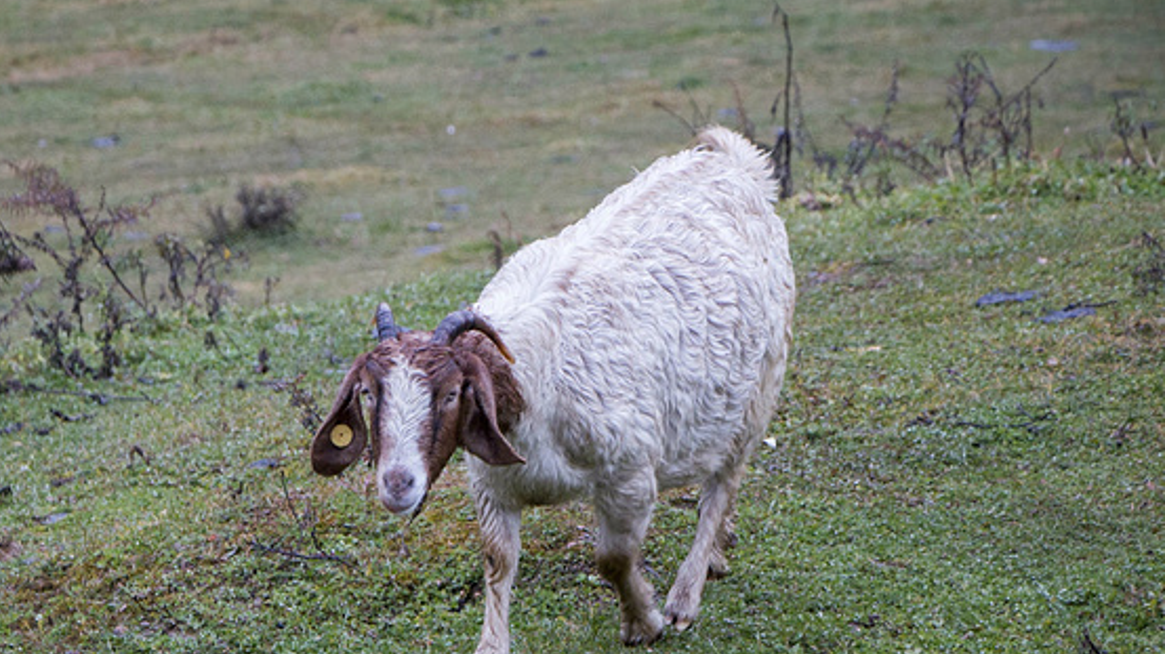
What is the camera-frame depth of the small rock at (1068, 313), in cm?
942.2
